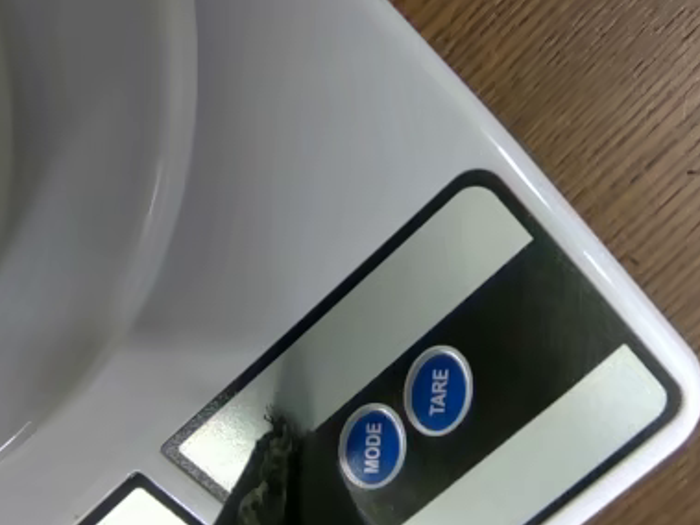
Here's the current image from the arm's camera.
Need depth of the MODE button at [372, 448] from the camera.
around 10.1 centimeters
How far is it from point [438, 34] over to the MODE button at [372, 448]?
around 7.3 centimeters
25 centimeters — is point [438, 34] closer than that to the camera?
yes
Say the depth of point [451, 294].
around 9.5 centimeters
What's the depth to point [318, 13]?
around 8.6 centimeters
